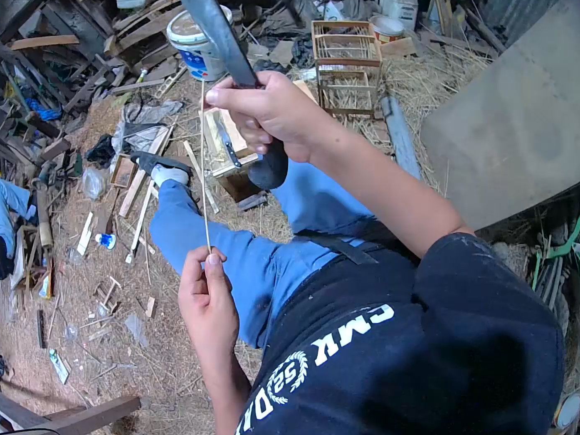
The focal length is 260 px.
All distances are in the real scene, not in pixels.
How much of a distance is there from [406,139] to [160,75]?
1337 millimetres

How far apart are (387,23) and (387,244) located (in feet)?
4.00

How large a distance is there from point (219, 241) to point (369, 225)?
315 mm

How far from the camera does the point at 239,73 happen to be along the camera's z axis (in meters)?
0.23

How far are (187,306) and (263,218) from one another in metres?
0.66

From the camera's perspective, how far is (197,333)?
247mm

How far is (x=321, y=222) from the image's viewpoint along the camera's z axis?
0.46 meters

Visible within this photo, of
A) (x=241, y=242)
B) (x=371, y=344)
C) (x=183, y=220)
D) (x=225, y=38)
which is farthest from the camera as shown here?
(x=183, y=220)

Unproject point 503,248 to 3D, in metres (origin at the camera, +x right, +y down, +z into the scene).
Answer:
(0.946, 0.119, 0.823)

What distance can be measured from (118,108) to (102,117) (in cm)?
11.6

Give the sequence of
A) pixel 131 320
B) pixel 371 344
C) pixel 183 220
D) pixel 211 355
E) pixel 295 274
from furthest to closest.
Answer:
pixel 131 320 > pixel 183 220 > pixel 295 274 > pixel 211 355 > pixel 371 344

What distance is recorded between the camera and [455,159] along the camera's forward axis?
77.9 centimetres

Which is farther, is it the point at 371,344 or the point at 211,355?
the point at 211,355

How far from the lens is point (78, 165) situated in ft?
3.28

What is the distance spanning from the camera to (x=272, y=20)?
1.16 metres

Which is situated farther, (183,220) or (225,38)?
(183,220)

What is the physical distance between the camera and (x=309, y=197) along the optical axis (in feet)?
1.62

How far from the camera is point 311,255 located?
0.43 metres

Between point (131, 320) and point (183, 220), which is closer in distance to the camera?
point (183, 220)

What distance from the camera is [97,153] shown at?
100.0cm

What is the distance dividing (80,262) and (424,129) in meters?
1.73

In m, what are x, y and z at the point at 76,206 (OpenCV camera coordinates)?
(-1.171, -0.079, 1.048)

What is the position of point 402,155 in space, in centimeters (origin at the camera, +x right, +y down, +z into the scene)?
(42.2, -23.2, 87.3)
